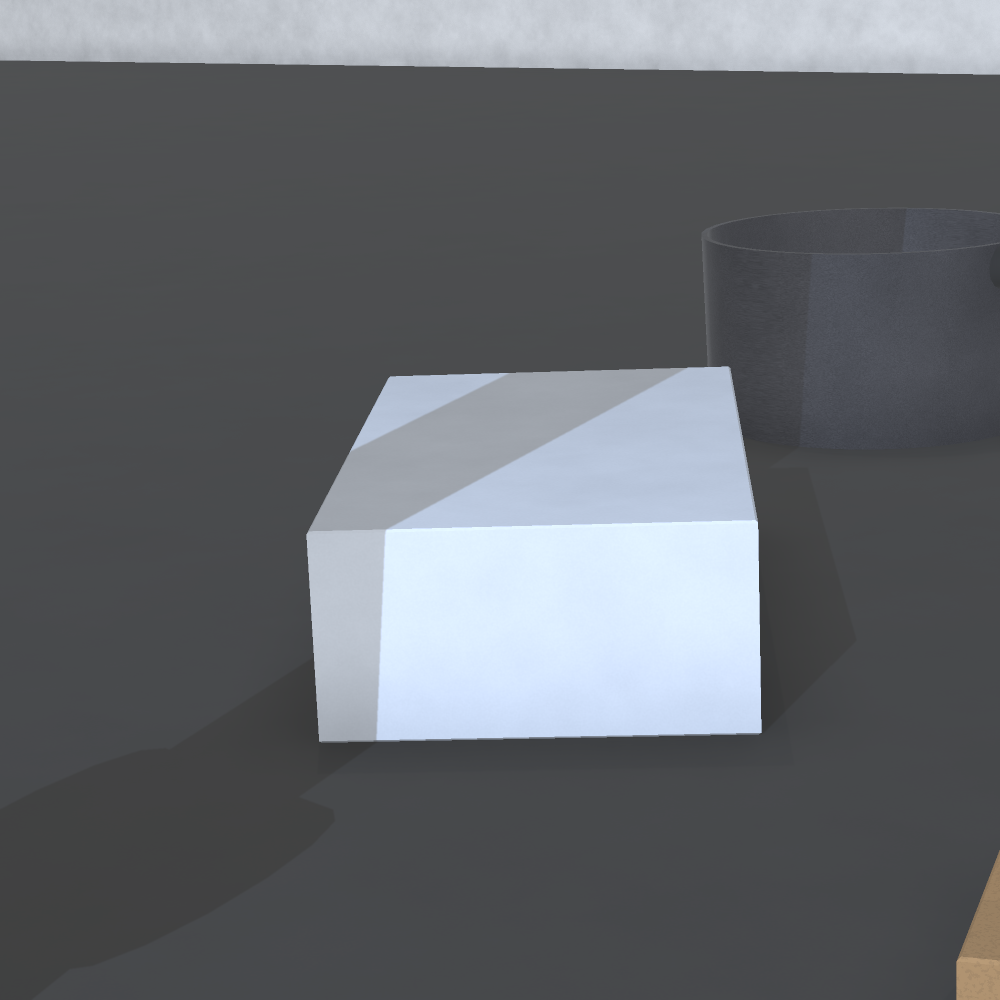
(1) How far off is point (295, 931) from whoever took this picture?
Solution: About 65.0 cm
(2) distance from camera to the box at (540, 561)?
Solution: About 77.5 cm
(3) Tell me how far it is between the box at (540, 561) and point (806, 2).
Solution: About 288.1 cm
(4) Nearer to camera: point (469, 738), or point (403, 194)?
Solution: Point (469, 738)
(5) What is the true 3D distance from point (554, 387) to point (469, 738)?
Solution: About 23.5 cm
